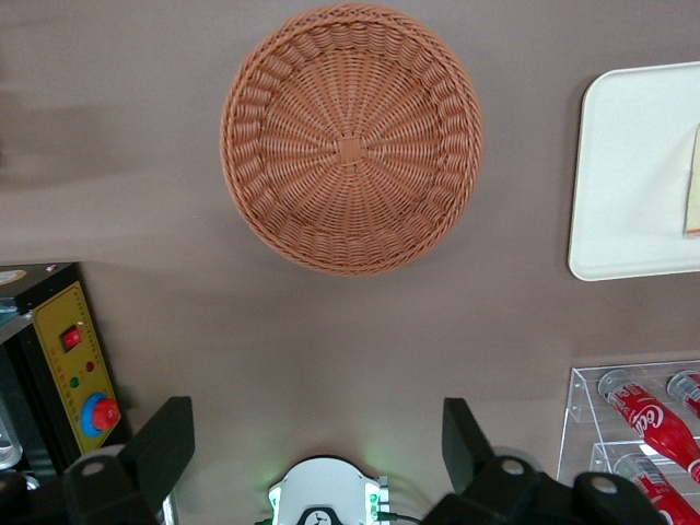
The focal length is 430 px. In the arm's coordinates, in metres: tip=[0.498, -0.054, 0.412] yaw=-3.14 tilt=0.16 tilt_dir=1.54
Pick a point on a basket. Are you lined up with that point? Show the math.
Basket: at (350, 152)
Going straight down, the gripper lands at: (342, 209)
Offset right in the picture: about 0.011 m
Offset up in the picture: about 0.069 m
Picture right, in the arm's axes = (cos(yaw), sin(yaw)) = (cos(-3.14), sin(-3.14)) = (-1.000, -0.002)
Picture up, in the arm's axes = (-sin(yaw), cos(yaw)) = (0.002, -1.000)
Move = offset right * picture right + offset up * picture up = 0.011 * (-1.000, -0.002) + 0.069 * (0.002, -1.000) = (-0.011, -0.069) m
Target = tip + move = (0.498, -0.054) + (-0.011, -0.069) = (0.487, -0.123) m
Length of the move = sqrt((-0.011)^2 + (-0.069)^2) = 0.070 m
Lined up (within 0.02 m)? 0.070 >= 0.02, so no
